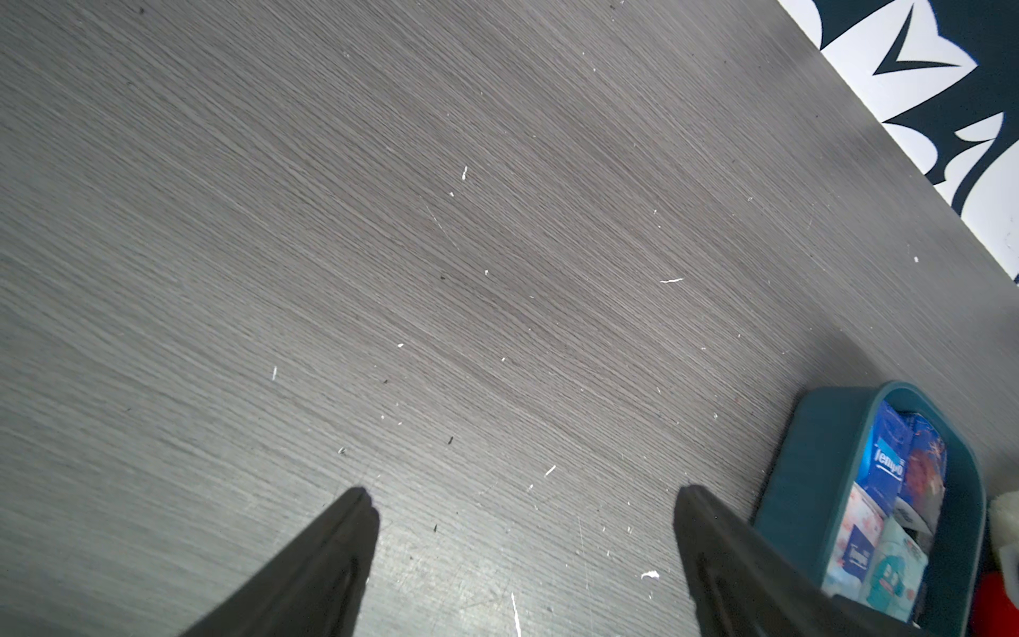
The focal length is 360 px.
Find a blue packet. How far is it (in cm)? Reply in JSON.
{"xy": [889, 439], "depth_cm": 27.6}
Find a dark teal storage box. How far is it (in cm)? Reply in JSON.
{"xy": [797, 518], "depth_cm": 26.2}
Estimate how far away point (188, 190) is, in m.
0.200
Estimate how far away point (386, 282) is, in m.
0.228
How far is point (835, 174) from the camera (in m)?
0.390
